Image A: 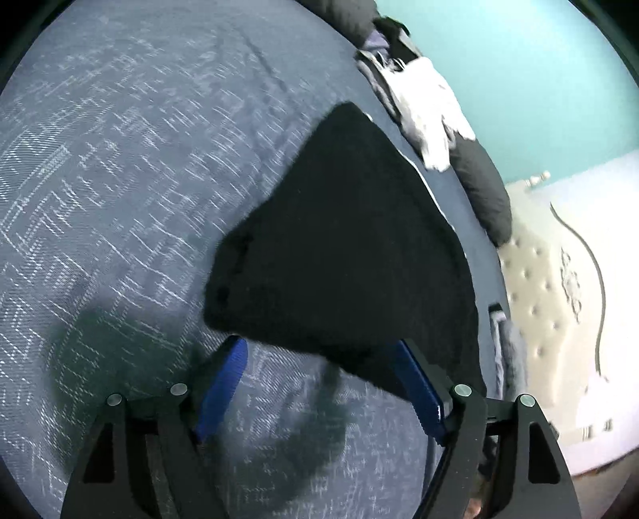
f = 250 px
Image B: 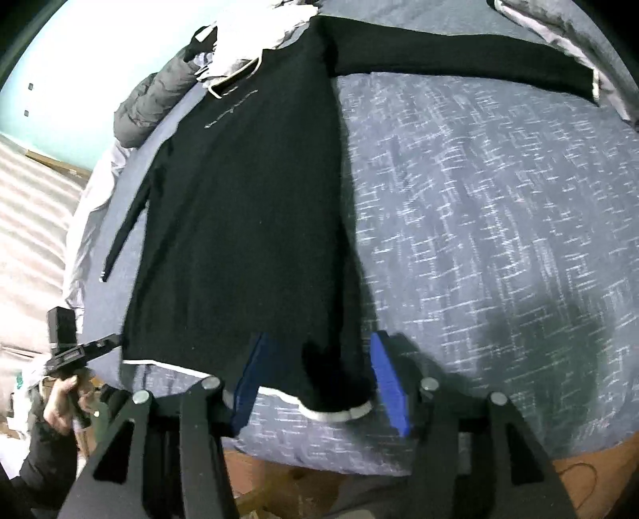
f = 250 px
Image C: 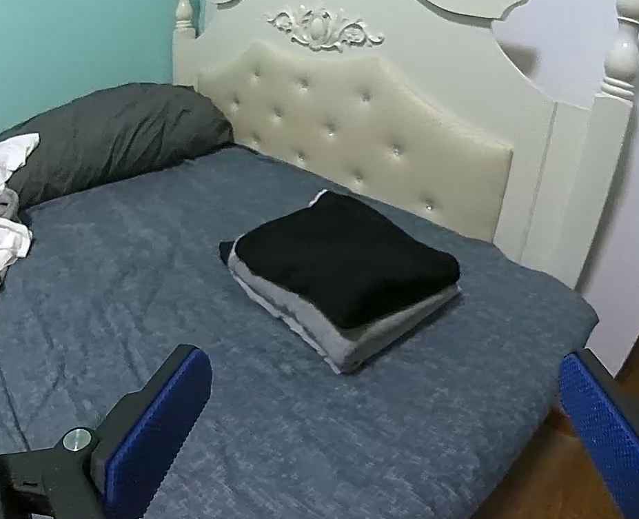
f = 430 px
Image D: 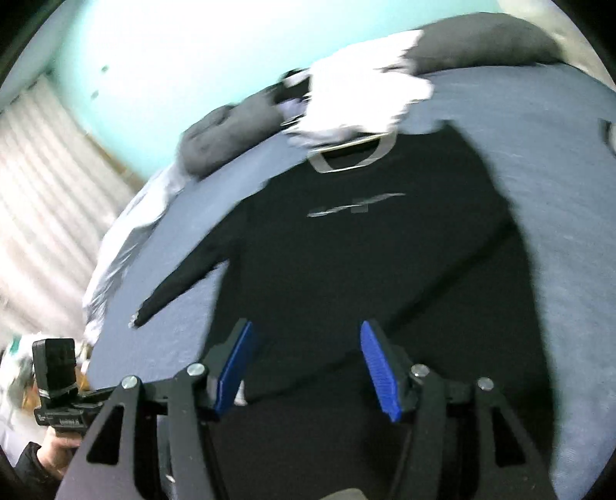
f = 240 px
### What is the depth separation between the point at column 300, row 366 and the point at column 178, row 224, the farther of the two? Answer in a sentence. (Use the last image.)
The point at column 178, row 224 is farther by 0.565 metres.

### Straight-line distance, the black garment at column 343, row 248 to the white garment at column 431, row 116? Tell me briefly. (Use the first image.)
About 0.588 metres apart.

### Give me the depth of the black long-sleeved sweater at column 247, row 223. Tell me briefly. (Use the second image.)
0.215 metres, roughly.

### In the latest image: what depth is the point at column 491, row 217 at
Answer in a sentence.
It's about 0.186 metres away.

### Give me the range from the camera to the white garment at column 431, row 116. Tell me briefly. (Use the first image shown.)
0.506 metres, roughly.

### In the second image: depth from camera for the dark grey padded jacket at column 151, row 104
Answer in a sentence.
I'd say 0.674 metres.

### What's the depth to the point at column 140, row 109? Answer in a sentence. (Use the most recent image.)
The depth is 1.053 metres.

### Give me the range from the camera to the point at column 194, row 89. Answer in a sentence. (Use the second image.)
The camera is 0.650 metres from the point at column 194, row 89.

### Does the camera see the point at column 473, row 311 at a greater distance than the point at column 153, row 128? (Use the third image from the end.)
no

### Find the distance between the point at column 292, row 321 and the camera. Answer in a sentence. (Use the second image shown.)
It's about 0.161 metres away.

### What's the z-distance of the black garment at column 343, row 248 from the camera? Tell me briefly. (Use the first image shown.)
About 0.171 metres from the camera.

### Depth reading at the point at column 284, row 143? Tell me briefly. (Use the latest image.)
Roughly 0.687 metres.

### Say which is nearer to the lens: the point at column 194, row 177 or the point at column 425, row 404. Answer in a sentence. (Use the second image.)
The closer one is the point at column 425, row 404.

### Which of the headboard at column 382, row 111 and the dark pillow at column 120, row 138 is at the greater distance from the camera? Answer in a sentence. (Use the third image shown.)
The dark pillow is more distant.

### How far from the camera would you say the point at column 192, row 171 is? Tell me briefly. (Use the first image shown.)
Depth: 0.113 metres.

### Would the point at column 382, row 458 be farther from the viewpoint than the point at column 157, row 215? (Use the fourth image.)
no

